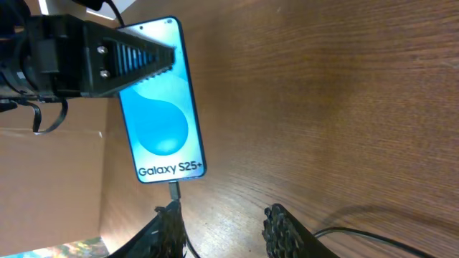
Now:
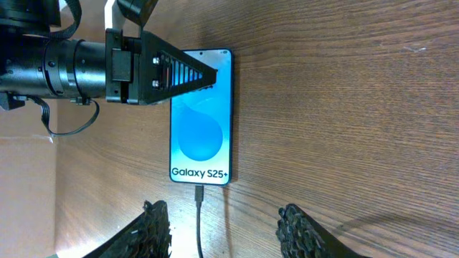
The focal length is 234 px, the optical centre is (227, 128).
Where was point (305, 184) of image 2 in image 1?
[333, 192]
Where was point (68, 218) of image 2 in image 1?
[112, 207]
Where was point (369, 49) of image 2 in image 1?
[405, 64]
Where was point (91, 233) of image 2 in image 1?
[131, 221]
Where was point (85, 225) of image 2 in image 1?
[126, 214]
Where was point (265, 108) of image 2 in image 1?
[297, 117]
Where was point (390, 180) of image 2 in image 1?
[422, 195]
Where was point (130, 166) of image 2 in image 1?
hidden
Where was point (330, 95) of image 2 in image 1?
[363, 107]
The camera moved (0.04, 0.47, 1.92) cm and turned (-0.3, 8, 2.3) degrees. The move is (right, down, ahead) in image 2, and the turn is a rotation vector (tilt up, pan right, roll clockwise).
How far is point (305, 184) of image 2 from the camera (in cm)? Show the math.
Match in image 1: (333, 192)
Lens distortion: small
With the camera's turn undone = (333, 192) rotated by (0.3, -8, -2.3) degrees = (298, 184)
Disparity in x = 298 − 305 = -7 px, too small to triangulate
Estimated depth ≈ 21.7 cm
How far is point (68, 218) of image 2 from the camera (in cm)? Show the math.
Match in image 1: (112, 207)
Lens distortion: small
With the camera's turn undone = (112, 207) rotated by (0.3, -8, -2.3) degrees = (72, 218)
Disparity in x = 72 − 68 = 4 px, too small to triangulate
Estimated depth ≈ 67.7 cm
